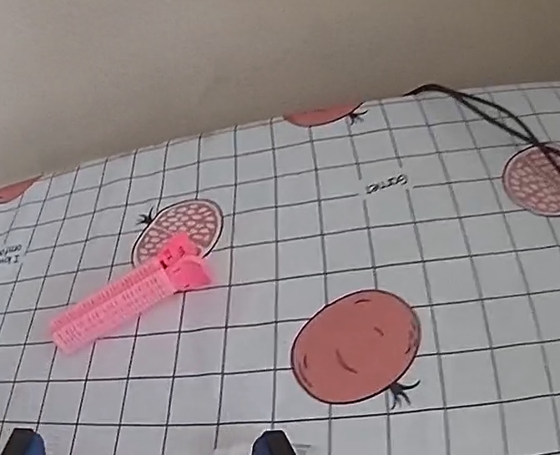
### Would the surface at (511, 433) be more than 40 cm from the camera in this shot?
nope

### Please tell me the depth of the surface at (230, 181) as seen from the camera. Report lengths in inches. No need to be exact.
Roughly 15 in.

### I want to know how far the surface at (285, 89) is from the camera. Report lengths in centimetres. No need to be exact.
46 cm or so.

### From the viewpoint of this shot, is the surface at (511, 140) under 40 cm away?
yep

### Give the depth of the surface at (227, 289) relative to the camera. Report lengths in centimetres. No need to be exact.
31 cm from the camera.

